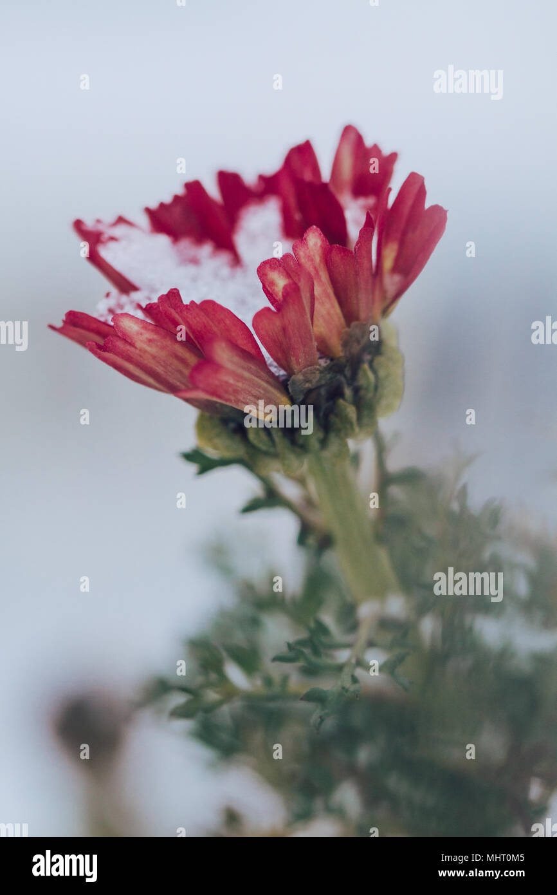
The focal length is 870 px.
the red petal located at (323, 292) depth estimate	73 mm
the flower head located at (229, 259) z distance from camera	83 mm
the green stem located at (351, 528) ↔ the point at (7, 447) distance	41 mm
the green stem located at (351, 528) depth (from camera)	87 mm
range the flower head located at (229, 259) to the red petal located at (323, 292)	14 mm
